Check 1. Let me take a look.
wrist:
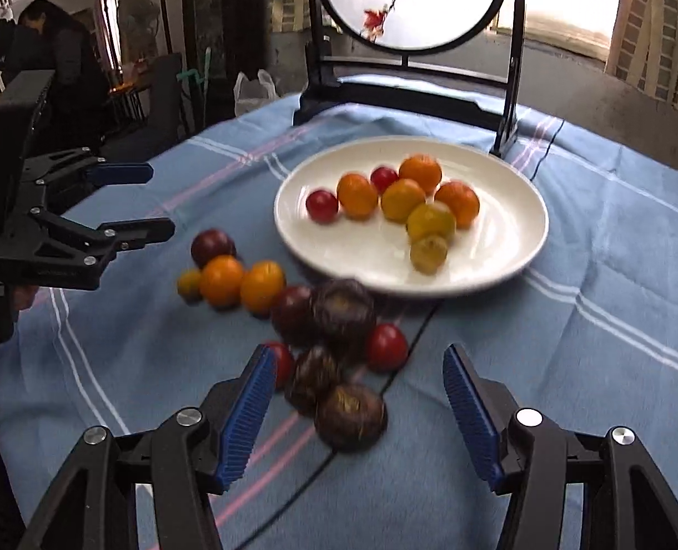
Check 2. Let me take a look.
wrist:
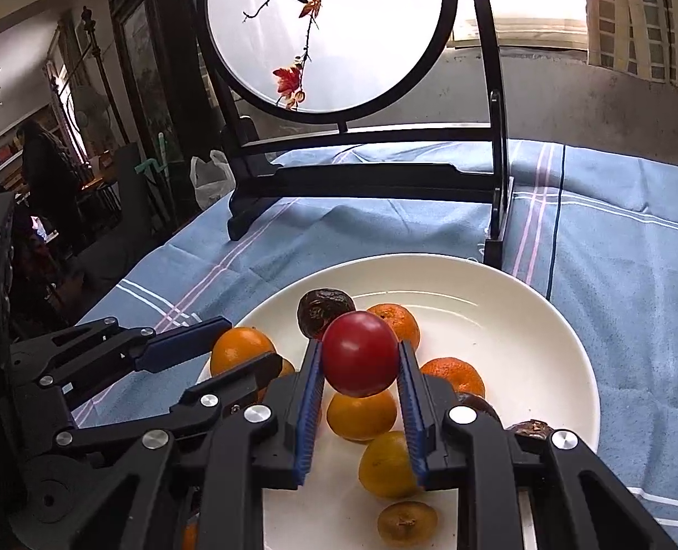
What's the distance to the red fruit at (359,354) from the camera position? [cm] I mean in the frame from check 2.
10.9 centimeters.
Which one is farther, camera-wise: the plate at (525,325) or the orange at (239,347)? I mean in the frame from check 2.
The plate.
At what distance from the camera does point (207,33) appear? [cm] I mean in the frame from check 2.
31.7 centimeters.
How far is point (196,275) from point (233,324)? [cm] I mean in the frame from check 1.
5.3 centimeters.
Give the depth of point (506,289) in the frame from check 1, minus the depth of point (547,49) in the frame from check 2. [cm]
-37.7 centimeters.
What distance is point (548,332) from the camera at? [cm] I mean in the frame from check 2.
18.6 centimeters.
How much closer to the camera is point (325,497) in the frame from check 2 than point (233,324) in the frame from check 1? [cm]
8.3 centimeters.
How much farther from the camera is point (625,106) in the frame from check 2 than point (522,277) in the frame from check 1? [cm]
32.1 centimeters.
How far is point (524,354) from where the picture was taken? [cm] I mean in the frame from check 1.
20.7 centimeters.
